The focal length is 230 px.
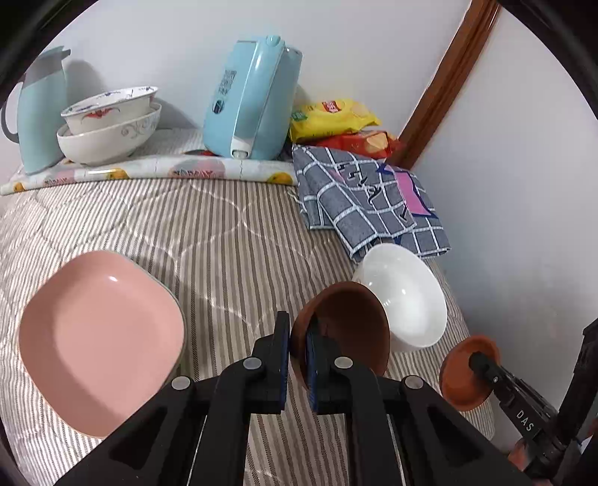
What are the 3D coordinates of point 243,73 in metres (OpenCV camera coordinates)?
(-0.071, -0.255, 0.231)

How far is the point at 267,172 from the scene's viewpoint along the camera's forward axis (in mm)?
315

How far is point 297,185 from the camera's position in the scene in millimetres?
345

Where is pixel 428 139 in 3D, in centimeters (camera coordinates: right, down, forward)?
(35.7, -32.3, 47.6)

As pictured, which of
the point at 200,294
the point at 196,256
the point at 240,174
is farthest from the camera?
the point at 240,174

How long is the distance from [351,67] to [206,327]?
54.4cm

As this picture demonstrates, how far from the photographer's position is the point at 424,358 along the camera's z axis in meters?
0.242

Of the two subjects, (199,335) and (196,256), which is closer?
(199,335)

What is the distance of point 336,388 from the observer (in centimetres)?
6.7

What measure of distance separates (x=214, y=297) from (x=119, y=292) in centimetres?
9.6

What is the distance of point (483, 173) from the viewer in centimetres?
35.2

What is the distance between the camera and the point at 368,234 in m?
0.252

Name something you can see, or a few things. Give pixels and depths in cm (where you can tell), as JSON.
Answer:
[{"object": "brown bowl", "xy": [348, 329], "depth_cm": 14.0}, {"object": "striped quilt", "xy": [232, 239], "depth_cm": 25.6}, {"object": "blue kettle", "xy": [250, 101], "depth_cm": 21.8}, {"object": "white bowl", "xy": [407, 295], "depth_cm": 25.4}, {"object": "pink plate", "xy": [101, 337]}]

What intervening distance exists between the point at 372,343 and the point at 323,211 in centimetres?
20.4

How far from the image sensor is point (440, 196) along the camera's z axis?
48.0 cm

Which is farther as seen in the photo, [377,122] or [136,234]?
[377,122]

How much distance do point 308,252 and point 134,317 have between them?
20.7 centimetres

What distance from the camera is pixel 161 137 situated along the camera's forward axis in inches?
13.25
